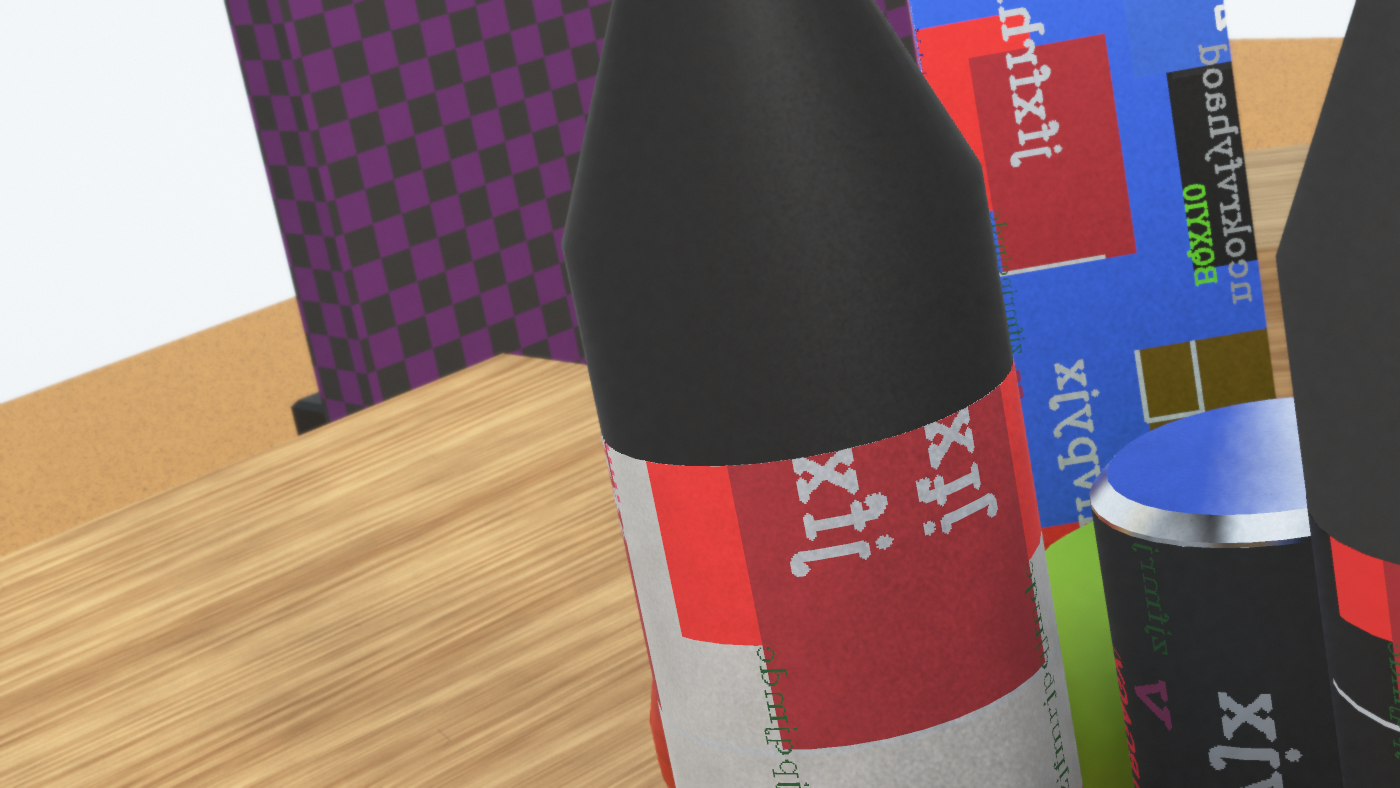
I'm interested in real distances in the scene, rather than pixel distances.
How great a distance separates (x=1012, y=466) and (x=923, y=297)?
4.0 cm

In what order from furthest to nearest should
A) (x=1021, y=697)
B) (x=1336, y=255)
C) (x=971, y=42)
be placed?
(x=971, y=42), (x=1021, y=697), (x=1336, y=255)

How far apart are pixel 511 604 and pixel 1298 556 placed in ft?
1.290

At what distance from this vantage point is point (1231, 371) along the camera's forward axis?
0.615 metres

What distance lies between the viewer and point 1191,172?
60.1cm

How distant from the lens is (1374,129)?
12.93 inches

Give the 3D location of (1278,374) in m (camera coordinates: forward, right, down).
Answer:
(1.816, 0.414, -0.014)

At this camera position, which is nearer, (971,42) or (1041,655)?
(1041,655)

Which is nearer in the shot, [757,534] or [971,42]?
[757,534]

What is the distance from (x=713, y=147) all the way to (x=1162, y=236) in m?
0.215

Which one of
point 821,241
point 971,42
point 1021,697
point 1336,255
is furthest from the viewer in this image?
point 971,42

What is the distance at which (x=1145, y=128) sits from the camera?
599 mm

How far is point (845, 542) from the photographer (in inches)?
16.97

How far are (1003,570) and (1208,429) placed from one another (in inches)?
3.72

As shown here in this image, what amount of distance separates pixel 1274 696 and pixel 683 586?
11.9 centimetres

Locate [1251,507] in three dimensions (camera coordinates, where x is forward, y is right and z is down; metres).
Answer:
(0.476, 0.103, 0.021)

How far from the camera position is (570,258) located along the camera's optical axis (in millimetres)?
444

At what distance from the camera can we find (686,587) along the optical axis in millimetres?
445

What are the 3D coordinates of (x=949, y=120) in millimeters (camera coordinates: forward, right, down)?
(443, 44, -48)

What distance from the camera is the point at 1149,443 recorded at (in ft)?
1.709

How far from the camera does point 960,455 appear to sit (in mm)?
436

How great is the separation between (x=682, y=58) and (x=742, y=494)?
74mm
